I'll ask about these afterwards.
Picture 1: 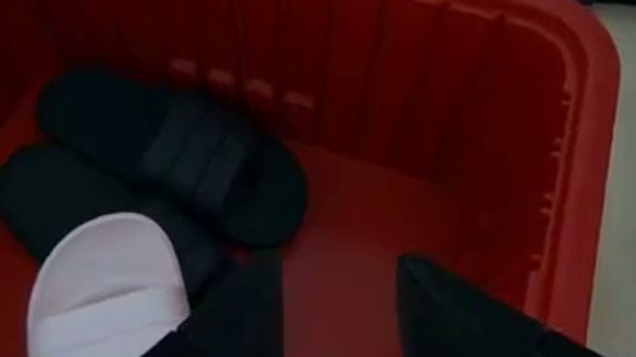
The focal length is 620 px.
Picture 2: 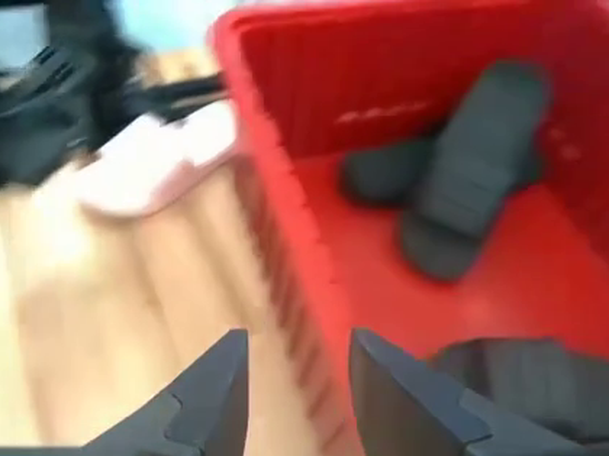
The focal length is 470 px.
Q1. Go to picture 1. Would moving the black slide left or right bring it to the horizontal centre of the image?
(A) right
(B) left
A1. A

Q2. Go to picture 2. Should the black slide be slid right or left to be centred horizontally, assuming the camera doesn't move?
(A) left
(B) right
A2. A

